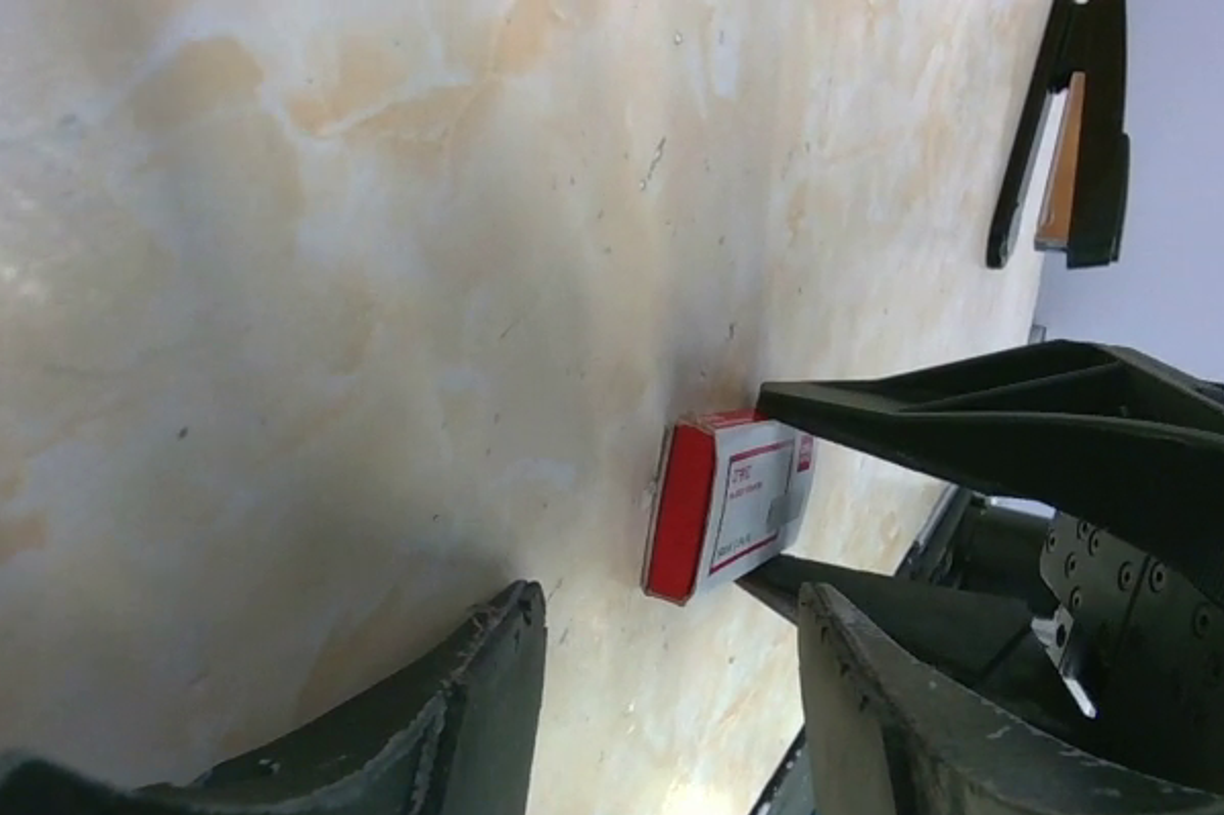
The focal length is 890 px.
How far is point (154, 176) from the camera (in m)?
0.081
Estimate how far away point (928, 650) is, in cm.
19.5
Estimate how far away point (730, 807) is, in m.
0.292
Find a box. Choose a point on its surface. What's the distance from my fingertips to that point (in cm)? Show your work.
Where the fingertips would meet: pixel (668, 605), depth ≈ 14.9 cm
Box: pixel (734, 460), depth ≈ 18.9 cm
Forward = object depth - fingertip depth = 18.9 - 14.9 = 4.0 cm
Right of the fingertips ≈ 1.4 cm
Down from the fingertips ≈ -2.6 cm
Distance = √(forward² + right² + down²) = √(4.0² + 1.4² + (-2.6)²) = 5.0 cm
